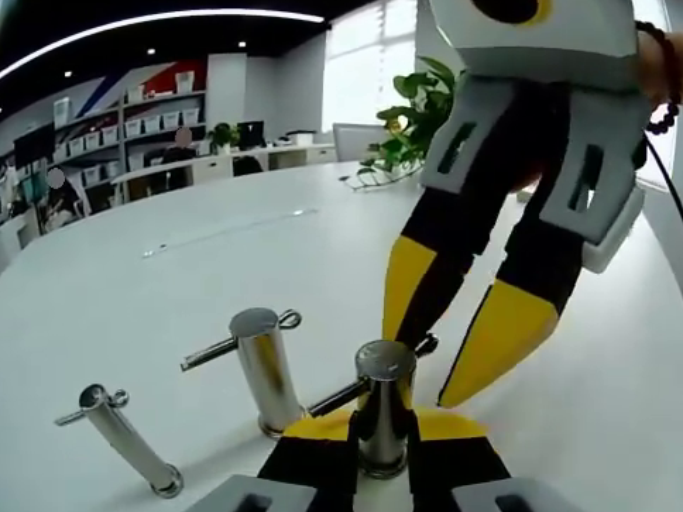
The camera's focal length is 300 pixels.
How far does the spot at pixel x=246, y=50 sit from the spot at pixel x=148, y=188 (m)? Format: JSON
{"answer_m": 3.127}

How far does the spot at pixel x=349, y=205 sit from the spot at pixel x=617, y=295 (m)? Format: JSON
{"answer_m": 0.442}

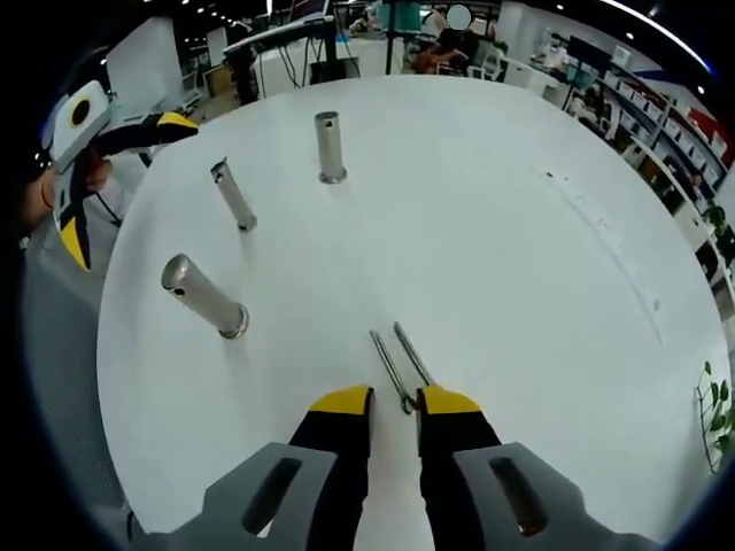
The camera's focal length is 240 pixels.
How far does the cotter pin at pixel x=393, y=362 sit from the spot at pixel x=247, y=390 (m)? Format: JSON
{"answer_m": 0.090}

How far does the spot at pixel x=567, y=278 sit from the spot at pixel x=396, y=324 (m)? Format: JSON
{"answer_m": 0.153}

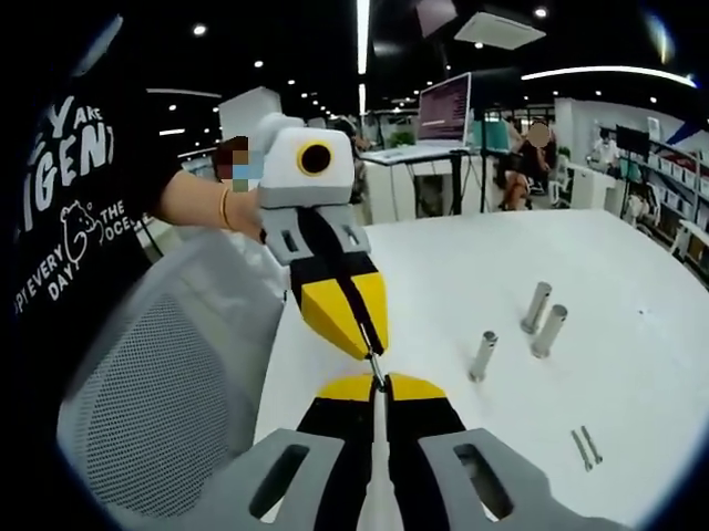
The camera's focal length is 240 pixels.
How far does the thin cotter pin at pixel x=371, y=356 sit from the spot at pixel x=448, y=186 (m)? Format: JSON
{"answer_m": 2.261}

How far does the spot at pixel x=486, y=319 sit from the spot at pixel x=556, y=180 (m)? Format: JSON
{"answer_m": 2.668}

